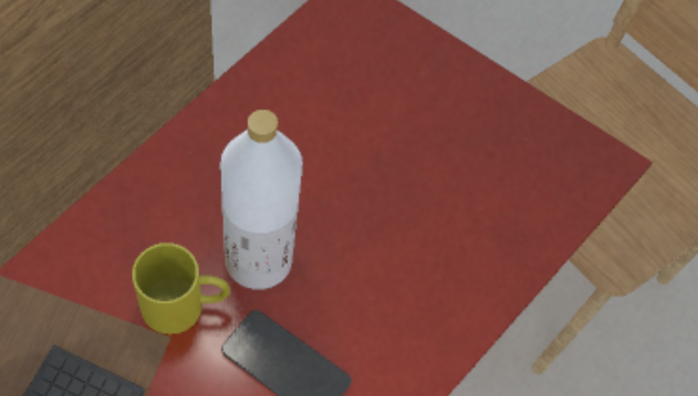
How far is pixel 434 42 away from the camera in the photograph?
1.379 meters

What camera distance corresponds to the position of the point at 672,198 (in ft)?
5.874

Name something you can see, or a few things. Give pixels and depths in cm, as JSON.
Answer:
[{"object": "mug", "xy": [169, 281], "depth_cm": 114.0}]

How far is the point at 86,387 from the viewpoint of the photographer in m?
1.043

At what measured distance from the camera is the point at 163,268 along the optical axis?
3.653 ft

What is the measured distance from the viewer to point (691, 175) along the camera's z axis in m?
1.820

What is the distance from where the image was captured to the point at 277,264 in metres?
1.104

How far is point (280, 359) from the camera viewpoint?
1.100m

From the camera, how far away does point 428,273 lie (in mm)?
1188
